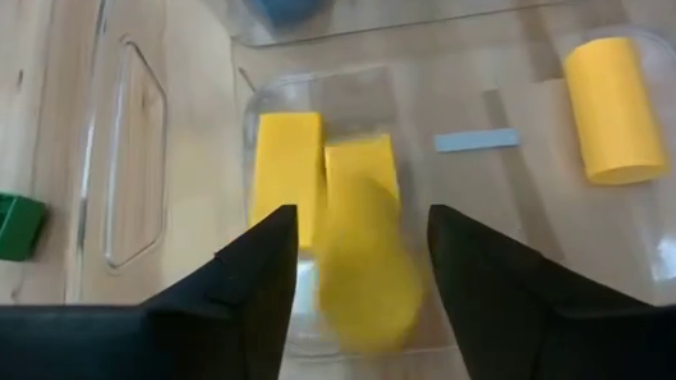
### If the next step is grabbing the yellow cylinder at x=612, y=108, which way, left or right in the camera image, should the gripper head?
right

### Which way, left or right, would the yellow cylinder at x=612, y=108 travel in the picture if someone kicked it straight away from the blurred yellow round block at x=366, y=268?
right

